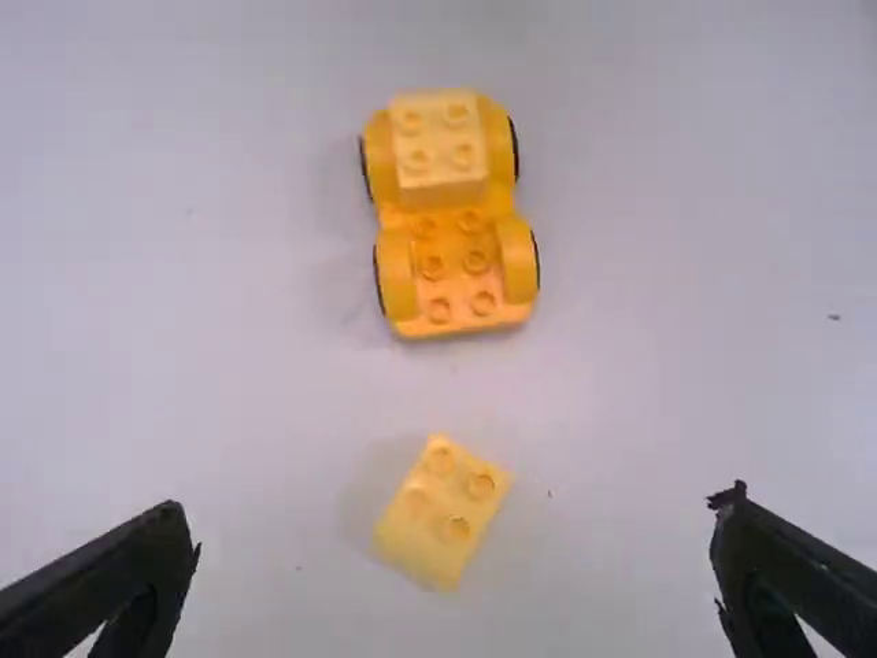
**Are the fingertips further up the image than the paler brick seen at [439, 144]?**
No.

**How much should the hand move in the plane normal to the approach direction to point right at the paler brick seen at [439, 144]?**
0.2 inches left; 1.9 inches up.

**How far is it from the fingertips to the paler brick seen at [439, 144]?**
5.5 inches.

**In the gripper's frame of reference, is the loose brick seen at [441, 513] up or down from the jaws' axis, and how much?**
2.4 inches down.

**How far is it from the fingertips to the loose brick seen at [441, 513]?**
3.5 inches.

